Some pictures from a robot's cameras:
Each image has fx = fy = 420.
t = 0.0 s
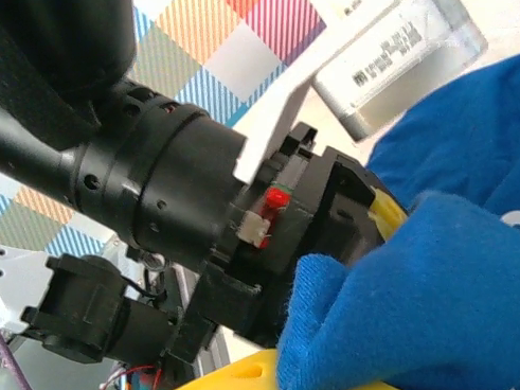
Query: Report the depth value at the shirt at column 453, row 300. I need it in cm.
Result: 7.9 centimeters
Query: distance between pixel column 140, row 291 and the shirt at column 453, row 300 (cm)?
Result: 47.6 centimeters
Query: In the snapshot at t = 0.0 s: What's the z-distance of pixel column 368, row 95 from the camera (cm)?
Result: 11.6 centimeters
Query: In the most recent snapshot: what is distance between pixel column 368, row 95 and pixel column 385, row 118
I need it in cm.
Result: 0.9 centimeters
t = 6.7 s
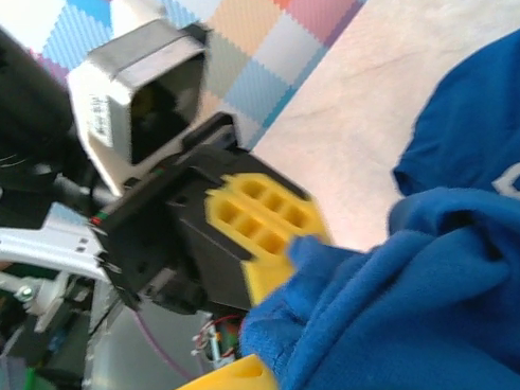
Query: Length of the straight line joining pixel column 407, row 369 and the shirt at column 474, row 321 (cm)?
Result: 2.8 centimeters
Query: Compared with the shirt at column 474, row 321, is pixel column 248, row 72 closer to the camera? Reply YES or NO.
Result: NO
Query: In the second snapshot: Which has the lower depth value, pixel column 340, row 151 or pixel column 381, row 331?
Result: Pixel column 381, row 331
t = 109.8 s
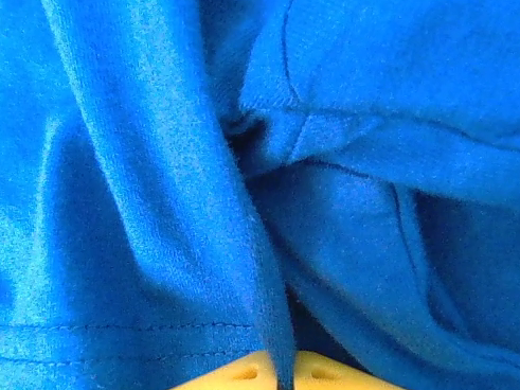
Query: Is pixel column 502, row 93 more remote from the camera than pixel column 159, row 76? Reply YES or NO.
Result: NO
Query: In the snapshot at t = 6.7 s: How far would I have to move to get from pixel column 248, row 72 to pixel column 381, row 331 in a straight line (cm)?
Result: 67.0 centimeters
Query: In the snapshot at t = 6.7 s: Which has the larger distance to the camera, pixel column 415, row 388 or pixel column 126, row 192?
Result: Pixel column 126, row 192
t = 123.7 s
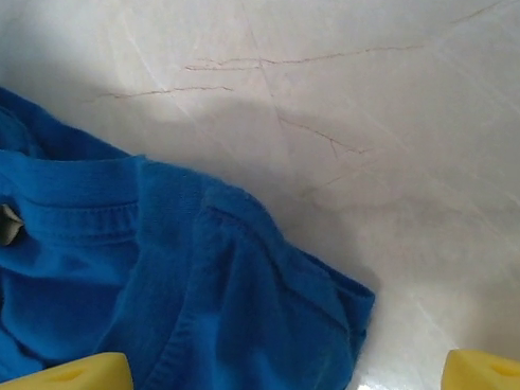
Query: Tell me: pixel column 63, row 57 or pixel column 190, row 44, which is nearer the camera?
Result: Pixel column 190, row 44
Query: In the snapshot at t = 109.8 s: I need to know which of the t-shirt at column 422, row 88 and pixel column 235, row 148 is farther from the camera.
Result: Pixel column 235, row 148
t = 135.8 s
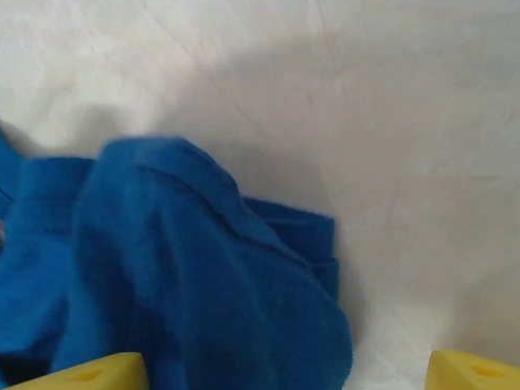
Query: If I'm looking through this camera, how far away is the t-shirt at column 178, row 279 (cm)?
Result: 9.5 centimeters
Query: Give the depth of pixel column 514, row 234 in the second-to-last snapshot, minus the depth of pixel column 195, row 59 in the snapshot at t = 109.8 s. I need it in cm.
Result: 2.1 centimeters
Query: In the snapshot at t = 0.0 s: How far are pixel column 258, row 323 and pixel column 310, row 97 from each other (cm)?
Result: 41.8 centimeters
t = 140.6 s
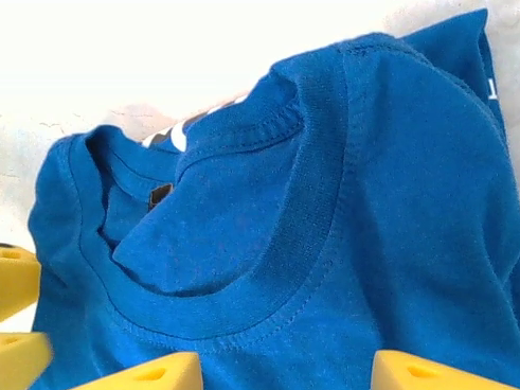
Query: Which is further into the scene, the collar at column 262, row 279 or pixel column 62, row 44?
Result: Pixel column 62, row 44
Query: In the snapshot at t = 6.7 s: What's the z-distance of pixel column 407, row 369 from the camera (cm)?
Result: 7.1 centimeters
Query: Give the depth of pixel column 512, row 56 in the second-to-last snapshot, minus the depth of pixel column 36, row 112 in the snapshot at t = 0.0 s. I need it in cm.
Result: -3.8 centimeters
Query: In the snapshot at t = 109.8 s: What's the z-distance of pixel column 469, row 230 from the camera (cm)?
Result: 6.6 centimeters
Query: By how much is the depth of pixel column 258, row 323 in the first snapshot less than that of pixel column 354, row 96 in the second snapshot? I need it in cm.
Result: 41.4 centimeters
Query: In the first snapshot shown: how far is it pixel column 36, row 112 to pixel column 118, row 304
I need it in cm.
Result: 30.9 centimeters
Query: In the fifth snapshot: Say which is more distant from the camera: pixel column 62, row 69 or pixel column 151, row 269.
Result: Pixel column 62, row 69
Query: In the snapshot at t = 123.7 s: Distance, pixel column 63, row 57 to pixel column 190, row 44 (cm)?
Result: 6.9 centimeters
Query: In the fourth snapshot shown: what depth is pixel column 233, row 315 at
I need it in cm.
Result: 9.7 centimeters
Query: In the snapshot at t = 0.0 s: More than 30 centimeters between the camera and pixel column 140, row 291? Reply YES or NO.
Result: YES
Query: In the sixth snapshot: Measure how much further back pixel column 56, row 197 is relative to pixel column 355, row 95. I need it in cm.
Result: 11.3 centimeters
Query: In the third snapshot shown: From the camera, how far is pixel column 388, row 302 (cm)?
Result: 6.9 centimeters
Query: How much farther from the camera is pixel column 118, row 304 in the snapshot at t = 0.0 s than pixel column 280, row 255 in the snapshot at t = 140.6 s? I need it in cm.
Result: 27.4 centimeters
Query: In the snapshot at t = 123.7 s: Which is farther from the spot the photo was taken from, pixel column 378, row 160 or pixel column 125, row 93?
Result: Pixel column 125, row 93
